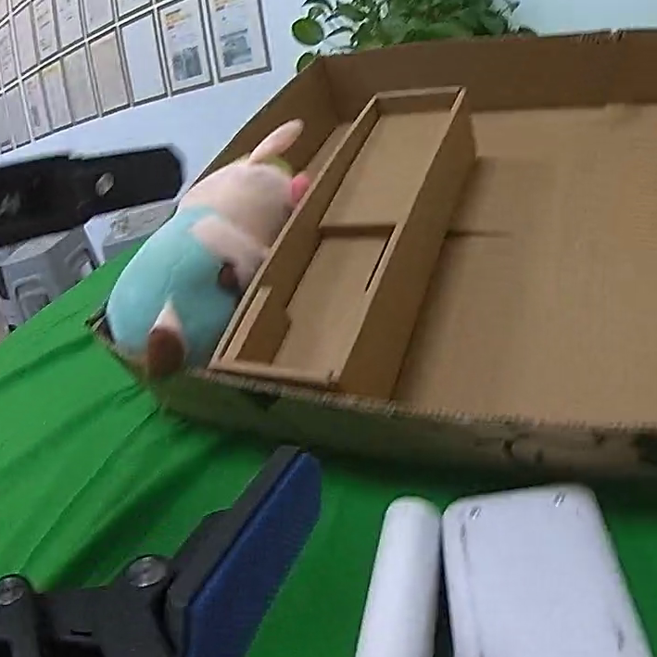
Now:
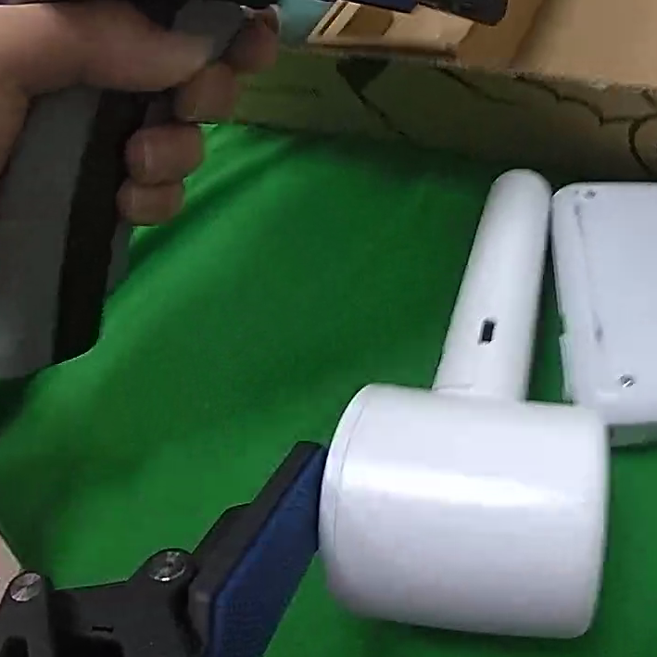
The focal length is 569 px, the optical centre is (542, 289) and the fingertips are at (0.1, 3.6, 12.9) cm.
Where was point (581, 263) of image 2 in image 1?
[466, 590]
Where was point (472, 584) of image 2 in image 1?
out of view
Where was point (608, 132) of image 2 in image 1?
[485, 450]
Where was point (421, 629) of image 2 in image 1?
out of view
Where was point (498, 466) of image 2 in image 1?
out of view
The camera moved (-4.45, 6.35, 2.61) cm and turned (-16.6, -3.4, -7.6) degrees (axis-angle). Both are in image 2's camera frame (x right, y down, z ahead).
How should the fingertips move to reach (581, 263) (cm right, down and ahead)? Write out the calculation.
Match in image 1: (466, 590)
Lens distortion: too large to triangulate
Depth: about 21.1 cm
Right of the camera = (x - centre x) * depth / focal length = (581 - 542) * 21.1 / 569 = 1.4 cm
Down from the camera = (y - centre y) * depth / focal length = (263 - 289) * 21.1 / 569 = -1.0 cm
From the fingertips = (right, down, depth) - fingertips = (1.4, -1.0, 21.1) - (0.1, 3.6, 12.9) = (1.3, -4.6, 8.2) cm
Would the fingertips close on that exact spot? no
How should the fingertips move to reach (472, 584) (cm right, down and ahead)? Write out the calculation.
Match in image 1: out of view, so can't triangulate
Depth: about 11.6 cm
Right of the camera: about -1.6 cm
Down from the camera: about 6.7 cm
From the fingertips = (right, down, depth) - fingertips = (-1.6, 6.7, 11.6) - (0.1, 3.6, 12.9) = (-1.7, 3.1, -1.3) cm
Would the fingertips close on that exact spot? no
